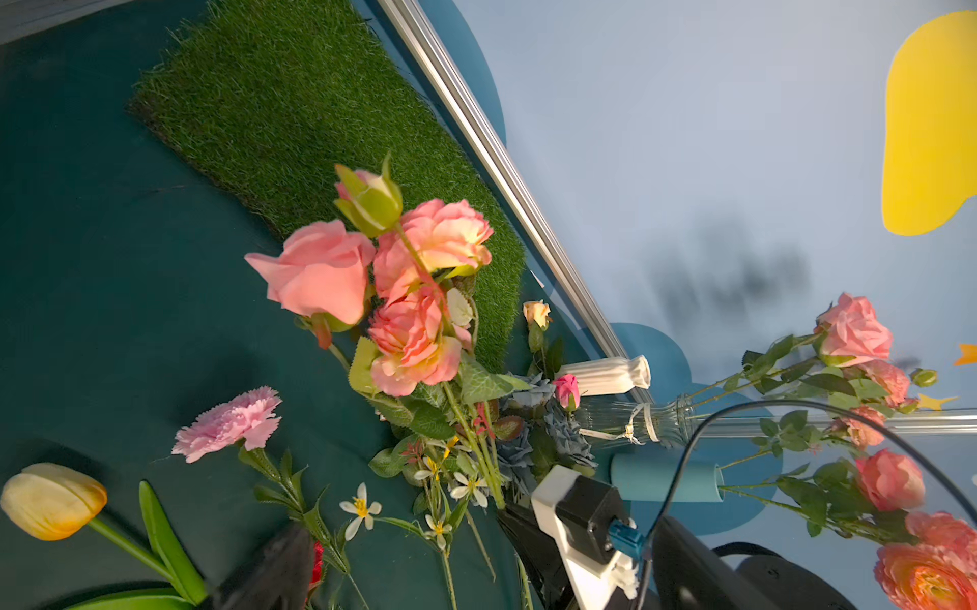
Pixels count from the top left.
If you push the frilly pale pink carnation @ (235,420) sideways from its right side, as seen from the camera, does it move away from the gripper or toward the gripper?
Away from the gripper
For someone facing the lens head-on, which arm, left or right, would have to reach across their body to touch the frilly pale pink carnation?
Left
